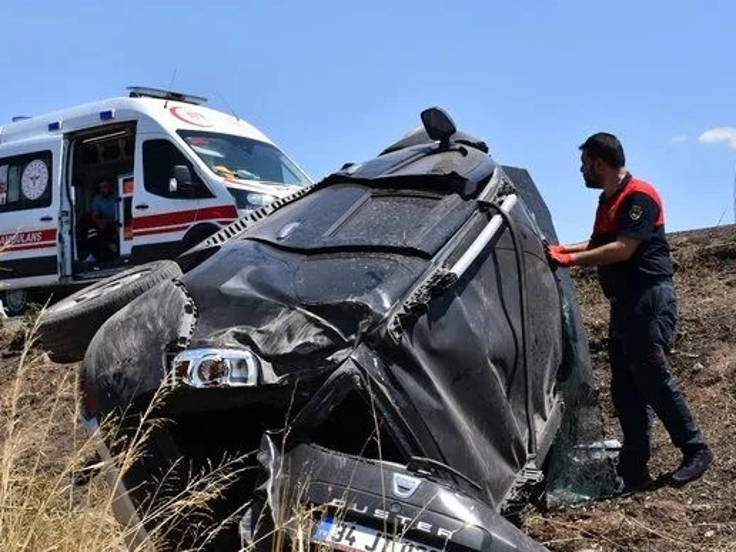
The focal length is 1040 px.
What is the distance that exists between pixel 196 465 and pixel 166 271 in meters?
0.97

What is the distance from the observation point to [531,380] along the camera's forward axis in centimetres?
377

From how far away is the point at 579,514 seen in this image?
14.2ft

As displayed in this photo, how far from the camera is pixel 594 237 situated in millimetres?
5074

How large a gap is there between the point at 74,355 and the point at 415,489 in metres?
1.79

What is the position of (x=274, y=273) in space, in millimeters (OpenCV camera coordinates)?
(-300, -9, 3348)

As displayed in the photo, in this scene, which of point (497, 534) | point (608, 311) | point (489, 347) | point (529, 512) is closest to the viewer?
point (497, 534)

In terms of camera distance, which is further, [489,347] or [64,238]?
[64,238]

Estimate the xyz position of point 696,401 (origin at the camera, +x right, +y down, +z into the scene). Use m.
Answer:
(1.76, 0.67, 5.63)

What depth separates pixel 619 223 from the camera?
4901mm

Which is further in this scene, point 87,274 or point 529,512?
point 87,274

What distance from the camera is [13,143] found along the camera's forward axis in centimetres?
1251

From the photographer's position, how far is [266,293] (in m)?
3.24

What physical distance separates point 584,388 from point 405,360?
170 centimetres

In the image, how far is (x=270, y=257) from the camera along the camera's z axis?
11.4ft

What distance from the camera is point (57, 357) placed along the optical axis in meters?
4.08

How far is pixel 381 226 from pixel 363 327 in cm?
68

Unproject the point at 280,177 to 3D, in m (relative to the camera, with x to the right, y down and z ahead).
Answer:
(-0.92, -1.04, 10.96)

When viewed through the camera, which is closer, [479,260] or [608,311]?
[479,260]

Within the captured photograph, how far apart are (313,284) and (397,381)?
1.48ft

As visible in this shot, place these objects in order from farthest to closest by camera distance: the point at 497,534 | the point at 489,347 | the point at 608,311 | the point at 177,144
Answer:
the point at 177,144
the point at 608,311
the point at 489,347
the point at 497,534

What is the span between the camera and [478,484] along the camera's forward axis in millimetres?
3125

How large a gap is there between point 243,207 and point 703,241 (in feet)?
13.8
